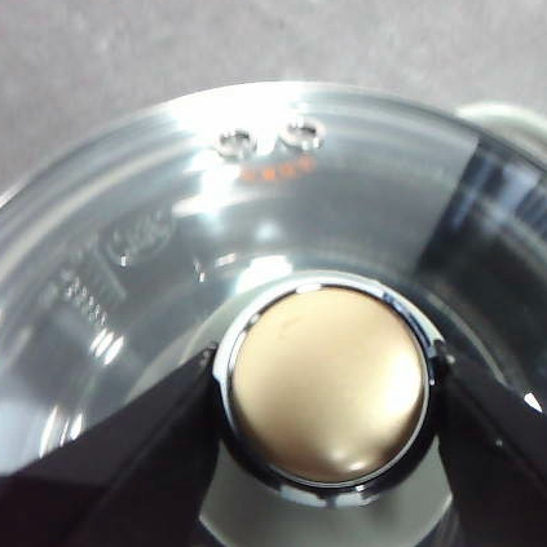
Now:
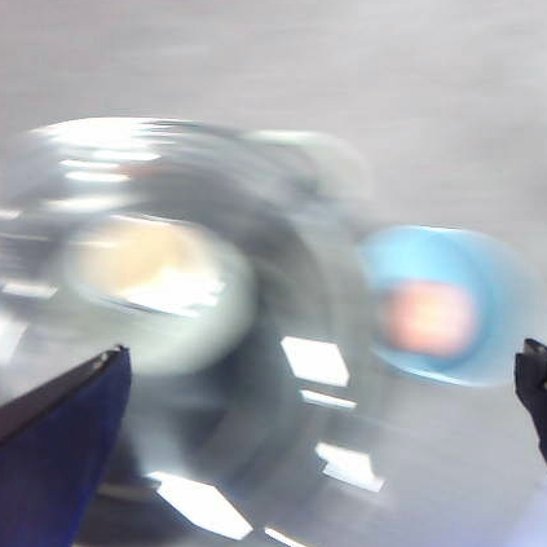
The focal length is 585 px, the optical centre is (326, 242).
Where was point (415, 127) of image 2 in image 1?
out of view
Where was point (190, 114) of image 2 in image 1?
[357, 76]
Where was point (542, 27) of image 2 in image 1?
out of view
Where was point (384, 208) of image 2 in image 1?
out of view
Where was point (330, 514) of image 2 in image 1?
out of view
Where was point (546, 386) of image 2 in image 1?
on the gripper
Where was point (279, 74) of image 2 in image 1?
[472, 19]
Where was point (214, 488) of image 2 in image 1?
on the gripper
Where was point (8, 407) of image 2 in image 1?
on the gripper
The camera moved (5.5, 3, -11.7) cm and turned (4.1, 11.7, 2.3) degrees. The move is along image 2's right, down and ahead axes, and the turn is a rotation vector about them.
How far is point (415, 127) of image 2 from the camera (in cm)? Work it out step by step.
Same point in image 1: out of view, so can't triangulate
Depth by eye ≈ 57.6 cm
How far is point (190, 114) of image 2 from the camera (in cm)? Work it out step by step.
Same point in image 1: (357, 76)
Lens distortion: small
Corrected for the turn = (357, 76) rotated by (-4.1, -11.7, -2.3) degrees = (231, 120)
Parallax in x = 231 - 190 = 41 px
Pixels from centre = 231 - 326 = -95 px
Depth = (focal length * move right - pixels from centre * move ahead) / parallax = (585 * 5.5 - (-95) * (-11.7)) / 41 = (3217.5 - 1111.5) / 41 = 2106 / 41 = 51.4 cm
